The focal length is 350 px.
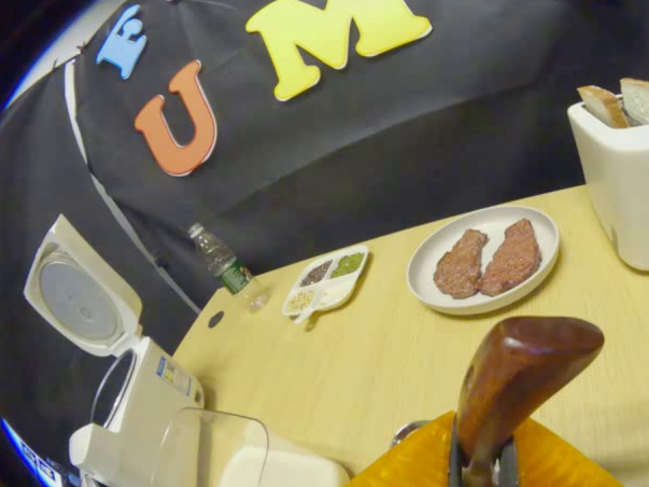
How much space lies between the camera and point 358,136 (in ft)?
2.190

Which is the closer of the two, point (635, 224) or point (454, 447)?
point (454, 447)

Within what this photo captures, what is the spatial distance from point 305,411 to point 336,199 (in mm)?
510

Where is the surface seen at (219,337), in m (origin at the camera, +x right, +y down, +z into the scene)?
(-0.249, 0.215, 0.718)

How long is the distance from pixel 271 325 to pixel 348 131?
43.9 centimetres

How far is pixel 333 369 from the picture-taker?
41.0 cm

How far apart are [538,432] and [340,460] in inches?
10.39

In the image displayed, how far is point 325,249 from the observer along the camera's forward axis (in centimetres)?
84.6

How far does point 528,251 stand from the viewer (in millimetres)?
347

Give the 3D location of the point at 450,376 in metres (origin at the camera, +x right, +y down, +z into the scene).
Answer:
(0.113, 0.145, 0.291)

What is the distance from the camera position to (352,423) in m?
0.316

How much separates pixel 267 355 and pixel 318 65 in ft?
2.016

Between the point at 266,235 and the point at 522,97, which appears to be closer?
the point at 522,97

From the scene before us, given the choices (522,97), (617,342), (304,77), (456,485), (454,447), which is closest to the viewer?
(456,485)

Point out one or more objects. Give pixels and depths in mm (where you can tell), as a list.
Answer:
- small divided dish (327, 280): 595 mm
- brown wooden spoon (518, 375)
- wire chopstick holder (407, 432)
- water bottle (220, 260)
- cooker (136, 413)

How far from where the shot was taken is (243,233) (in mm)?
926

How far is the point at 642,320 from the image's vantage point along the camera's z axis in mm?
193

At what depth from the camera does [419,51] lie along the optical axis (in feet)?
1.747
